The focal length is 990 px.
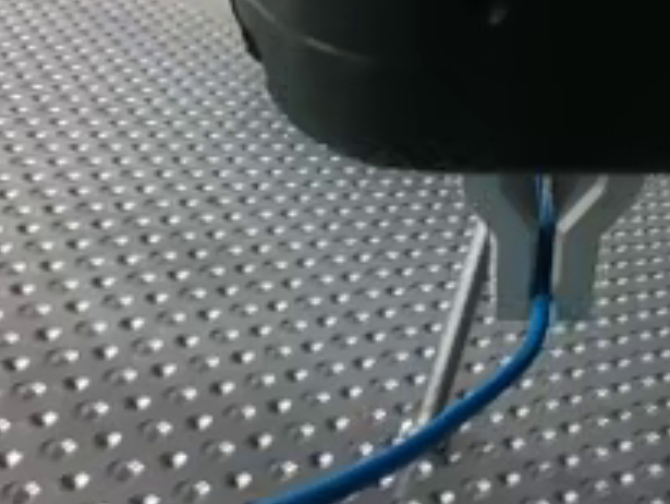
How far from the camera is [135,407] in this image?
0.328 m

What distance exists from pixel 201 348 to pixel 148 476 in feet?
0.228

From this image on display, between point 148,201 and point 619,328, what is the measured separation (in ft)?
0.709

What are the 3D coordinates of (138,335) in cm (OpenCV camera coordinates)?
(-6.7, 2.9, 35.7)

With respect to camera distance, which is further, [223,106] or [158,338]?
[223,106]

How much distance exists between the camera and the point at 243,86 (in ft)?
1.976

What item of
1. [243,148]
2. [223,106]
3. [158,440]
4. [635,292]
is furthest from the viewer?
[223,106]

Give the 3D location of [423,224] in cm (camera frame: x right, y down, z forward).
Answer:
(4.3, -1.4, 49.0)

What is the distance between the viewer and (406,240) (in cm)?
46.9

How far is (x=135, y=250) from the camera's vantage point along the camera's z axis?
40.8 centimetres

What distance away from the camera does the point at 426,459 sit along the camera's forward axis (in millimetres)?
326

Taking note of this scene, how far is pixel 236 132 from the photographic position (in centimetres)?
54.0

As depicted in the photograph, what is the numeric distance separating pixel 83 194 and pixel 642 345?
25.0 cm

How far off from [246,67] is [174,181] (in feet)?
0.605

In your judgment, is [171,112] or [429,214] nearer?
[429,214]

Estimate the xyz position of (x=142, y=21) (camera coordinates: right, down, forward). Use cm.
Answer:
(-12.3, -14.9, 66.6)

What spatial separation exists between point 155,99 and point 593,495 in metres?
0.335

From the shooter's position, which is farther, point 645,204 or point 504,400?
point 645,204

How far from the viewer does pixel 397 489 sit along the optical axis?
0.311 m

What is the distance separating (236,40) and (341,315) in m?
0.335

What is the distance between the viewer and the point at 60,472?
11.46 inches

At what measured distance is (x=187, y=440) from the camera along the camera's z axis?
1.029ft

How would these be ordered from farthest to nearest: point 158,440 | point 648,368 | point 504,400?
point 648,368 → point 504,400 → point 158,440
